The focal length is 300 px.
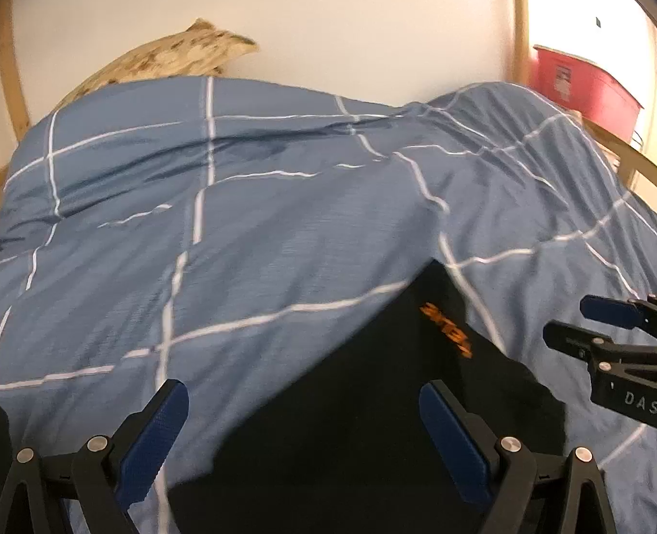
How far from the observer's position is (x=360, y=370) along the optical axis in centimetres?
22.4

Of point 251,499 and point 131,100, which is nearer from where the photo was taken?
point 251,499

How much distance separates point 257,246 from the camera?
0.307 m

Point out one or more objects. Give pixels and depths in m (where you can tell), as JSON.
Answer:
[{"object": "red box", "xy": [582, 88]}, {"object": "patterned beige pillow", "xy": [172, 54]}, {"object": "blue checked duvet", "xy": [210, 242], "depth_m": 0.317}, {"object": "orange logo", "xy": [449, 327], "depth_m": 0.248}]

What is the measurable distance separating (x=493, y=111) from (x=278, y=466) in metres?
0.944

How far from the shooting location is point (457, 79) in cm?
84.3

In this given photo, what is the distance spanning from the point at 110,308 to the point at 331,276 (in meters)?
0.237

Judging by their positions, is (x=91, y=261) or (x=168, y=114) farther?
(x=168, y=114)

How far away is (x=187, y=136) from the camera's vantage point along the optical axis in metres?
0.479

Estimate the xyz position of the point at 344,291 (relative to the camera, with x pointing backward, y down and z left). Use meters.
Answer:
(-0.289, 0.024, -0.016)

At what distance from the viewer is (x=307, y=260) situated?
0.974ft

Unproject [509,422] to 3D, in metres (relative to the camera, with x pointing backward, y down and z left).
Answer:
(-0.184, 0.119, -0.151)

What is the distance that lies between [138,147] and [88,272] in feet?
0.904

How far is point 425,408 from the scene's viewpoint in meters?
0.102

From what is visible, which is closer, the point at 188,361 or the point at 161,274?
the point at 188,361

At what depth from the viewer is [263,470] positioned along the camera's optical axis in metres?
0.165

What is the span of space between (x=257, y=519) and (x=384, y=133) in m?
0.728

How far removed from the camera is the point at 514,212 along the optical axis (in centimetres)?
40.4
